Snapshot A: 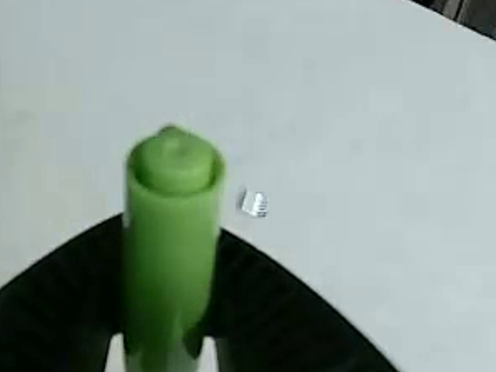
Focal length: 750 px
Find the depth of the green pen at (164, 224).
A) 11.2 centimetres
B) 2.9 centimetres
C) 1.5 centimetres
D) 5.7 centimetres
A
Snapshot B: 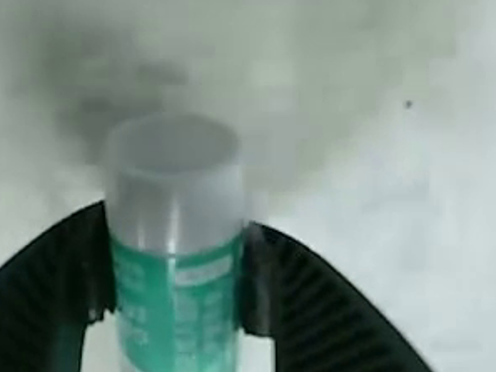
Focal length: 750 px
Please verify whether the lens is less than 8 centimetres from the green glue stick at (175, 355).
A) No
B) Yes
A
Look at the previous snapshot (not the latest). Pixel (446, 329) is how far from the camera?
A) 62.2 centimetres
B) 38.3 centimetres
B
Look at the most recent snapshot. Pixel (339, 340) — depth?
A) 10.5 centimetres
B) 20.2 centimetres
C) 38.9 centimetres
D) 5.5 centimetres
A
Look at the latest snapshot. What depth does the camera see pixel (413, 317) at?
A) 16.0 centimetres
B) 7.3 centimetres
A
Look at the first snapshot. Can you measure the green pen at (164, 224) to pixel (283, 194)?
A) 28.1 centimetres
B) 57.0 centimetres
A
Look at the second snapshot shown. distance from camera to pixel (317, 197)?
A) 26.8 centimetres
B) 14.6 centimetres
B
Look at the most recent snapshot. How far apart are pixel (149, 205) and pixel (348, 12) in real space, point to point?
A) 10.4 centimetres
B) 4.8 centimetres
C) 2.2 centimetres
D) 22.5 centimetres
B
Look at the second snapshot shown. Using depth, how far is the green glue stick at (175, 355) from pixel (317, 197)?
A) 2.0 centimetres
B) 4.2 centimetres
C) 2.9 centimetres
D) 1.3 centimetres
B
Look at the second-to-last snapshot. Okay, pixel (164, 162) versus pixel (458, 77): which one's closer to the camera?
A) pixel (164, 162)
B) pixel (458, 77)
A
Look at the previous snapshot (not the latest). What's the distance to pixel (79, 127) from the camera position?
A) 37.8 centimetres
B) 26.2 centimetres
A
